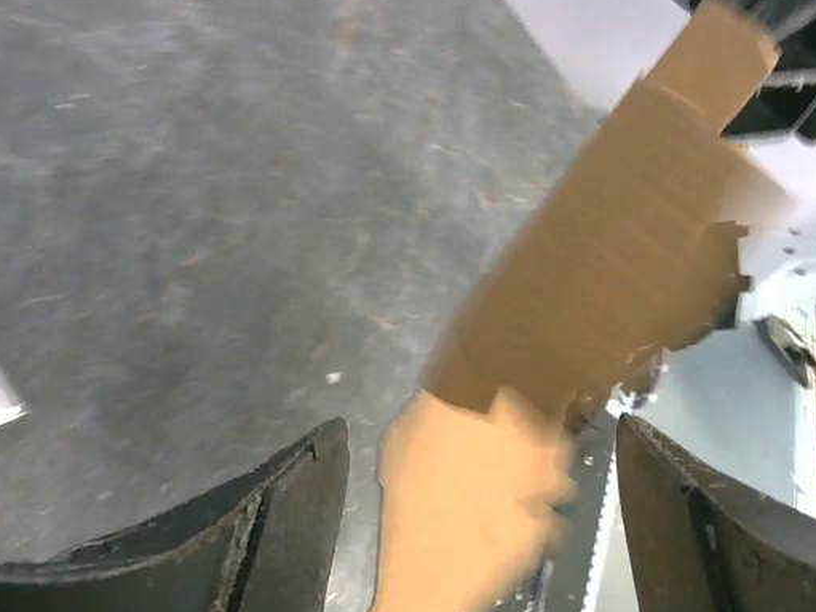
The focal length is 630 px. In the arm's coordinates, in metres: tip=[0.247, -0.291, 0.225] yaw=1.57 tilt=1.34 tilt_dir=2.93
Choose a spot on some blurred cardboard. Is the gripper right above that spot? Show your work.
Blurred cardboard: pixel (607, 270)
Where the gripper would land: (394, 457)
Gap right in the image ≈ 0.014 m
Gap up in the image ≈ 0.035 m
Image right, in the arm's axes = (cos(yaw), sin(yaw)) = (cos(1.57), sin(1.57)) = (0.001, 1.000)
Image up, in the arm's axes = (-sin(yaw), cos(yaw)) = (-1.000, 0.001)
Move = gap right × image right + gap up × image up = 0.014 × (0.001, 1.000) + 0.035 × (-1.000, 0.001) = (-0.035, 0.014) m
New position = tip + move = (0.247, -0.291) + (-0.035, 0.014) = (0.212, -0.277) m
Length of the move = √((-0.035)² + 0.014²) = 0.038 m
Lined up (within 0.02 m)? 0.038 ≥ 0.02, so no
